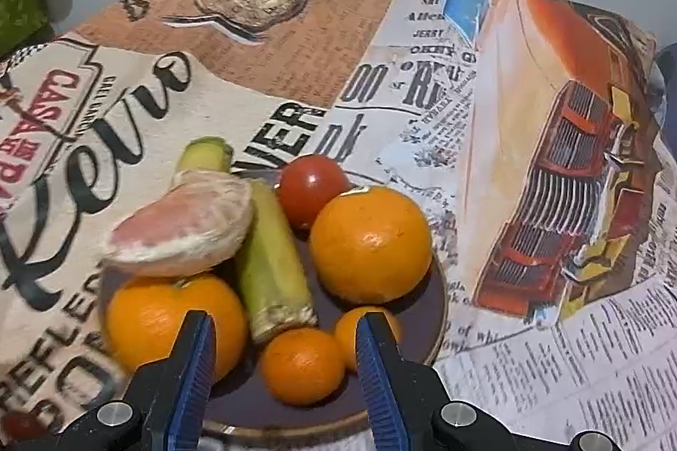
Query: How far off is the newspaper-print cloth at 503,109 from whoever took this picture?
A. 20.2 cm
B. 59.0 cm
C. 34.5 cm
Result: C.
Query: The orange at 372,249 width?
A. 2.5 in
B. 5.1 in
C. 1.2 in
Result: A.
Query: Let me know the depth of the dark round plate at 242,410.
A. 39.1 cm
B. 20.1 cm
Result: B.
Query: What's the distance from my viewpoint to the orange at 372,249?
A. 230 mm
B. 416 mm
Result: A.
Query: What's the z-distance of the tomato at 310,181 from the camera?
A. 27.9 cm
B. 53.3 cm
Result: A.
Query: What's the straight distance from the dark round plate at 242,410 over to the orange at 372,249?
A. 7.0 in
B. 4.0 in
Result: B.
